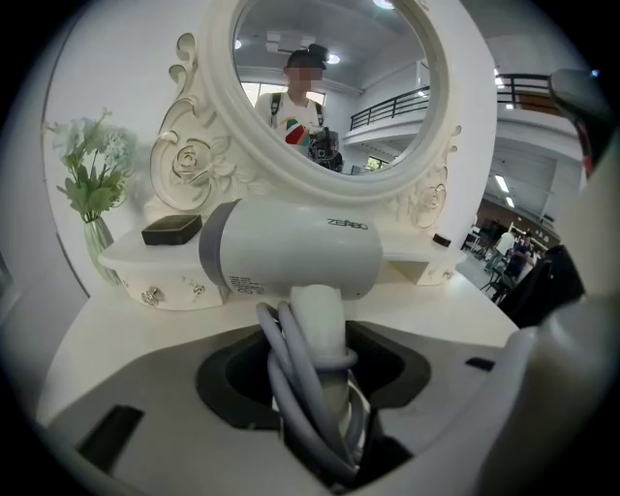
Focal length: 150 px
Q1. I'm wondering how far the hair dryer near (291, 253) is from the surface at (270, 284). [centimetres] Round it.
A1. My estimate is 2 centimetres.

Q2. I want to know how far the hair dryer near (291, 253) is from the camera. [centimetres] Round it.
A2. That's 7 centimetres.

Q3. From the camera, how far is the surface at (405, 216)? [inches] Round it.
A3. Estimated at 13 inches.

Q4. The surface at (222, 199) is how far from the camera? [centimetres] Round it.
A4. It's about 21 centimetres away.

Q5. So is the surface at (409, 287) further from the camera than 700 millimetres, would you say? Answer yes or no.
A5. No

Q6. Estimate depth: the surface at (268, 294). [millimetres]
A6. It's about 86 millimetres away.

